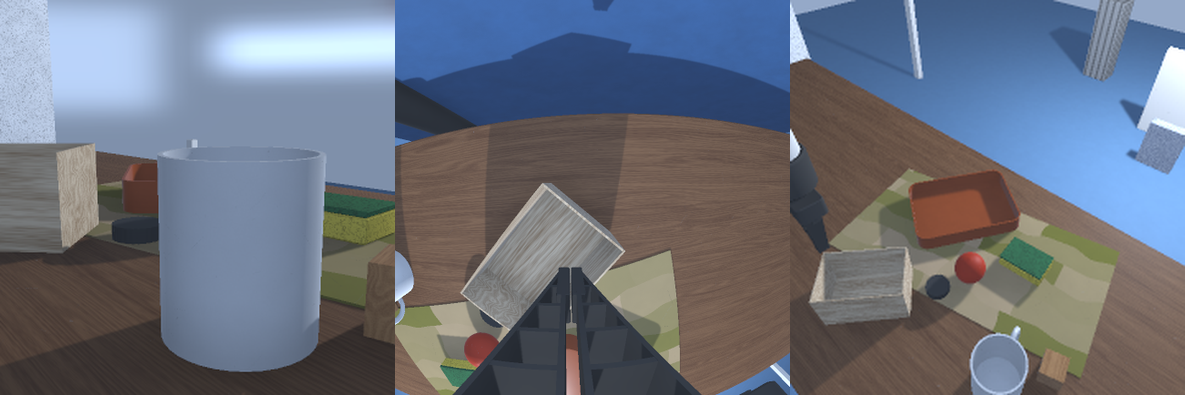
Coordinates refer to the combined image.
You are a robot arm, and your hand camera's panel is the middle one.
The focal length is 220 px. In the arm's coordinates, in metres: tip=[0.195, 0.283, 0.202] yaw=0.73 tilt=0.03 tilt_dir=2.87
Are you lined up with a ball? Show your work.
Ball: at (479, 347)
Going straight down, the gripper lands at: (571, 230)
Gap right in the image ≈ -0.145 m
Gap up in the image ≈ -0.182 m
Image right, in the arm's axes = (cos(yaw), sin(yaw)) = (cos(0.73), sin(0.73)) = (0.745, 0.667)
Image up, in the arm's axes = (-sin(yaw), cos(yaw)) = (-0.667, 0.745)
Move = gap right × image right + gap up × image up = -0.145 × (0.745, 0.667) + (-0.182) × (-0.667, 0.745) = (0.013, -0.232) m
Goal = tip + move = (0.195, 0.283) + (0.013, -0.232) = (0.208, 0.051) m
Distance to move = √(0.013² + (-0.232)²) = 0.232 m
Lined up (within 0.02 m)? 0.232 ≥ 0.02, so no
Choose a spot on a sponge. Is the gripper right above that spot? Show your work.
Sponge: at (457, 371)
Going straight down, the gripper lands at: (571, 230)
Gap right in the image ≈ -0.228 m
Gap up in the image ≈ -0.290 m
Image right, in the arm's axes = (cos(yaw), sin(yaw)) = (cos(0.73), sin(0.73)) = (0.745, 0.667)
Image up, in the arm's axes = (-sin(yaw), cos(yaw)) = (-0.667, 0.745)
Move = gap right × image right + gap up × image up = -0.228 × (0.745, 0.667) + (-0.290) × (-0.667, 0.745) = (0.024, -0.368) m
Goal = tip + move = (0.195, 0.283) + (0.024, -0.368) = (0.219, -0.085) m
Distance to move = √(0.024² + (-0.368)²) = 0.369 m
Lined up (within 0.02 m)? 0.369 ≥ 0.02, so no
